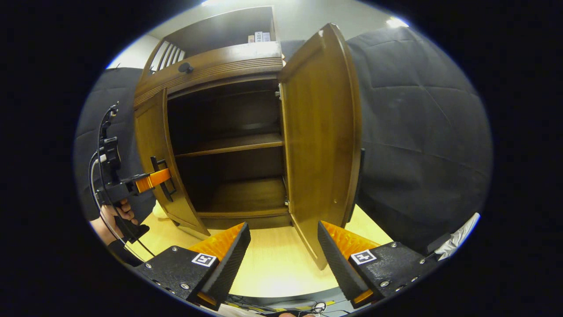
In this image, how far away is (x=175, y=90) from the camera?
7.3 centimetres

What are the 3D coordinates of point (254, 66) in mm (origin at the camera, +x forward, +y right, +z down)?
(76, -20, -76)

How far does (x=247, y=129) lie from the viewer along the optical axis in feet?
0.558

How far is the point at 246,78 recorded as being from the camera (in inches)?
3.17

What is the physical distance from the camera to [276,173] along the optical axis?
19.6 centimetres

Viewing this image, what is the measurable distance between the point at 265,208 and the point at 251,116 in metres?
0.124

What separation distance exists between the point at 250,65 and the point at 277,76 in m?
0.023

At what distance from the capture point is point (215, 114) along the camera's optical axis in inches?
6.30

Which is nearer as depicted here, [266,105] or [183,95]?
[183,95]

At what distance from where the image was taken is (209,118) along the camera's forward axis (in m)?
0.161

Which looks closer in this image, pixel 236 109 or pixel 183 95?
pixel 183 95

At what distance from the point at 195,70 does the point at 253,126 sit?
0.356 ft

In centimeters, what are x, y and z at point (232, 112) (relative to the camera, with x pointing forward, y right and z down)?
(16.1, -6.4, -7.1)

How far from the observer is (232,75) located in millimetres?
76

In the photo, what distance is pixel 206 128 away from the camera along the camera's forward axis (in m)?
0.164

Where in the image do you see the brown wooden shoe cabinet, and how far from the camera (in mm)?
(220, 66), 73 mm
